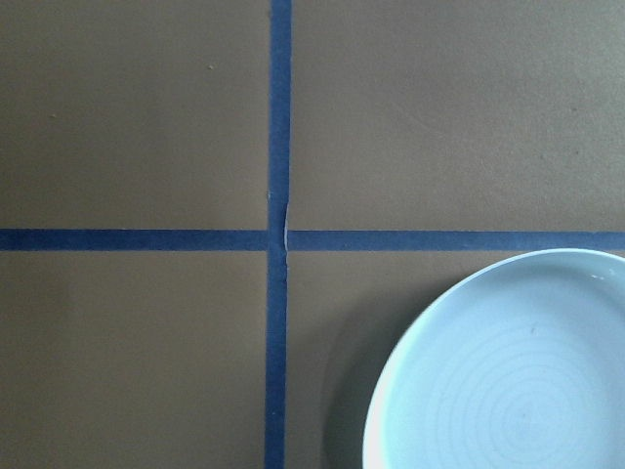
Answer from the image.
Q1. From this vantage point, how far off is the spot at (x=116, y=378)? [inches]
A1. 8.6

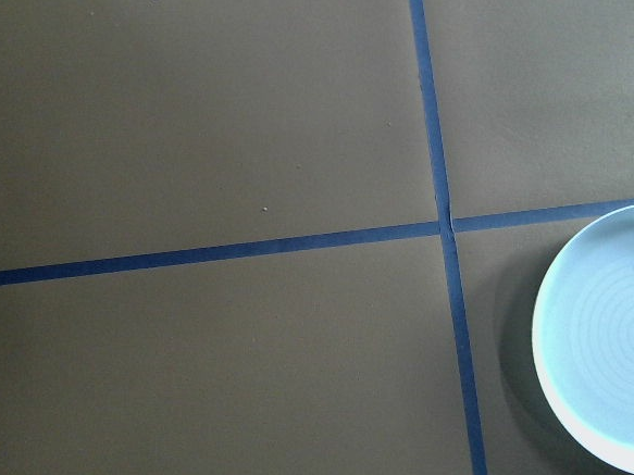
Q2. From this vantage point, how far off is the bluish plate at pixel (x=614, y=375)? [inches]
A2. 13.9

